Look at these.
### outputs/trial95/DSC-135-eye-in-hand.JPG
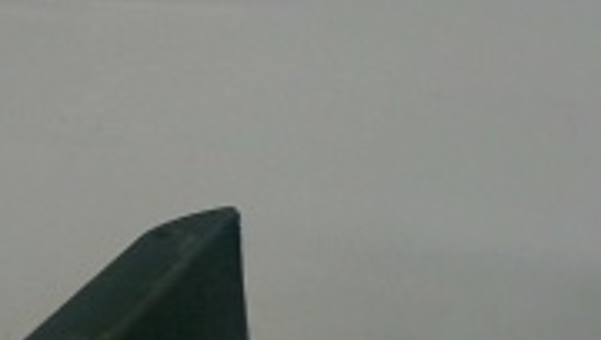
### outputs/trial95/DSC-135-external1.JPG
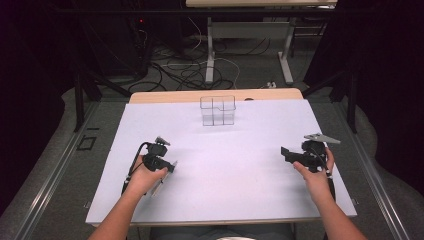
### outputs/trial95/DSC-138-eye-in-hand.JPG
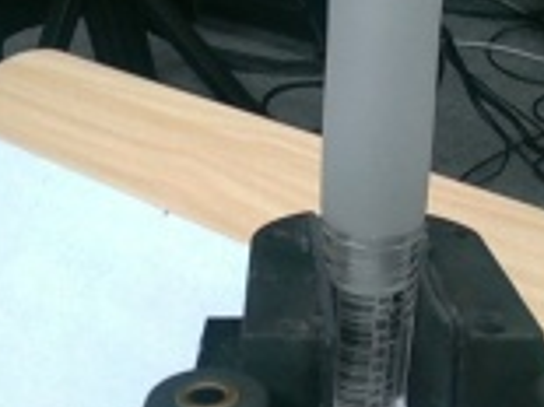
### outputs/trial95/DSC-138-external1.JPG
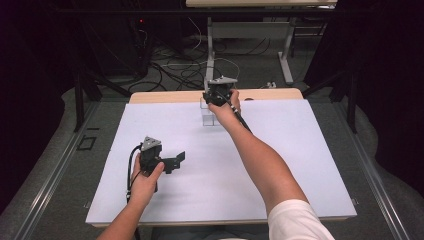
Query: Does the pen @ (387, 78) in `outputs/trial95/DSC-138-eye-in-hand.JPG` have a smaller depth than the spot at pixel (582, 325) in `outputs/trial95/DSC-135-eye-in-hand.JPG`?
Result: Yes.
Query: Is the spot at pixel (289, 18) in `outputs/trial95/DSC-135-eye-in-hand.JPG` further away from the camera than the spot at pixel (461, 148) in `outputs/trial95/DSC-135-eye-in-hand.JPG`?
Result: Yes.
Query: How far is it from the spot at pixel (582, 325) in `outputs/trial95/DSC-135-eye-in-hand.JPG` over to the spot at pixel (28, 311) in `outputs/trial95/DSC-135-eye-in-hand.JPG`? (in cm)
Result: ~14.5 centimeters.
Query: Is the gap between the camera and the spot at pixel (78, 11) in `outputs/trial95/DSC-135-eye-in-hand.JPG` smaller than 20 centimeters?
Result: No.
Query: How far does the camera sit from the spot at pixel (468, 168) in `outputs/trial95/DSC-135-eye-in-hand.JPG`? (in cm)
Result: ~19.6 centimeters.
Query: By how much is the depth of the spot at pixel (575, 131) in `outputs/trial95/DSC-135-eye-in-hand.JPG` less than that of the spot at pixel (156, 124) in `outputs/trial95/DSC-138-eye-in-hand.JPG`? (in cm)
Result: 22.5 centimeters.
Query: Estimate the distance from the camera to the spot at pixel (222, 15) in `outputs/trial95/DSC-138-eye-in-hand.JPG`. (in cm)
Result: ~164.1 centimeters.
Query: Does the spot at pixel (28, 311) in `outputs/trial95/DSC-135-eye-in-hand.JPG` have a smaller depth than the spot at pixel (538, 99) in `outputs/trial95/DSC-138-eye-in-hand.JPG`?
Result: Yes.
